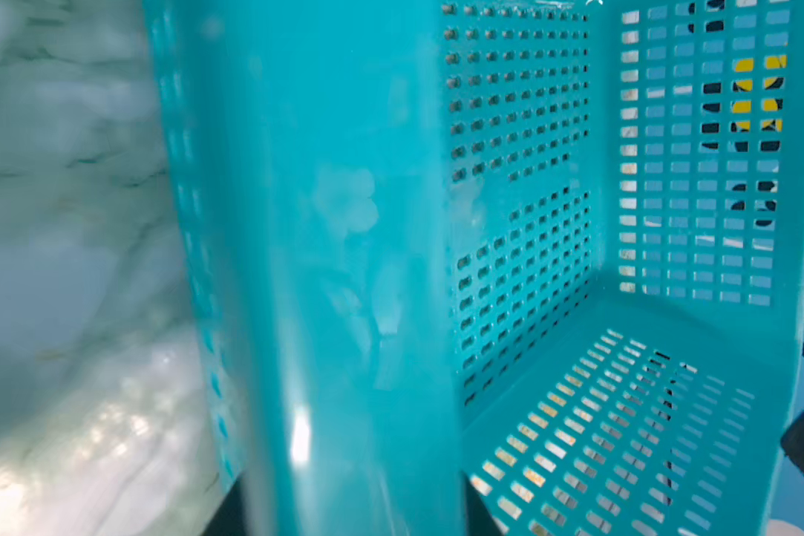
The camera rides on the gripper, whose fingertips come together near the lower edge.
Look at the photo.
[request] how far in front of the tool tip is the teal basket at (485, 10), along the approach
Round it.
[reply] Around 17cm.
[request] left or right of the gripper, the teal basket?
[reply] Right.
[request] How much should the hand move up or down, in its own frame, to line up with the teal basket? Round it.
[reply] 6cm up.
